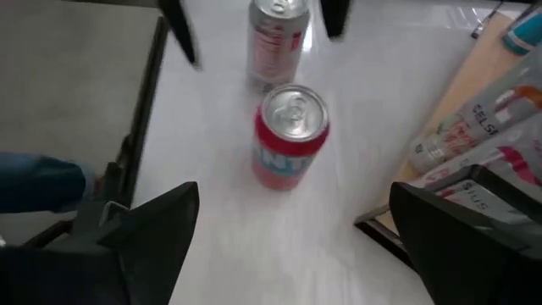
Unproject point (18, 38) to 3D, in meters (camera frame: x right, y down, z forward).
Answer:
(-1.235, -0.544, 1.323)

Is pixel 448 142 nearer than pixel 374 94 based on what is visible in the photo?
Yes

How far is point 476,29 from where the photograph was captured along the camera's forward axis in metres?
0.47

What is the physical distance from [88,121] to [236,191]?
1151mm

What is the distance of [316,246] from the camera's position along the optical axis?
0.996 ft

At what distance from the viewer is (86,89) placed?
4.070 feet

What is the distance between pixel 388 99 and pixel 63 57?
5.008 feet

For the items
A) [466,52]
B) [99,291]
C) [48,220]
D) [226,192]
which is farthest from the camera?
[48,220]

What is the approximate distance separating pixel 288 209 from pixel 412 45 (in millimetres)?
344

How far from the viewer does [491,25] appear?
0.40m

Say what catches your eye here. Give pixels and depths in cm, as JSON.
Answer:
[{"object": "red can", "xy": [290, 135], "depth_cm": 21.9}]

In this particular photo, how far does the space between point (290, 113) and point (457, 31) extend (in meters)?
0.43

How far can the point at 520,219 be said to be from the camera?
0.553ft

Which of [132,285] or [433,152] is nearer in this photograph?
[132,285]

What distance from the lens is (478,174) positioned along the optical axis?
0.15 metres

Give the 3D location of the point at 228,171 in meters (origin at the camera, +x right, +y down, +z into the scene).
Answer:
(-0.053, 0.025, 0.331)

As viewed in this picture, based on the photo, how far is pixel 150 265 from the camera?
0.07m

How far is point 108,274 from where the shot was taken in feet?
0.19
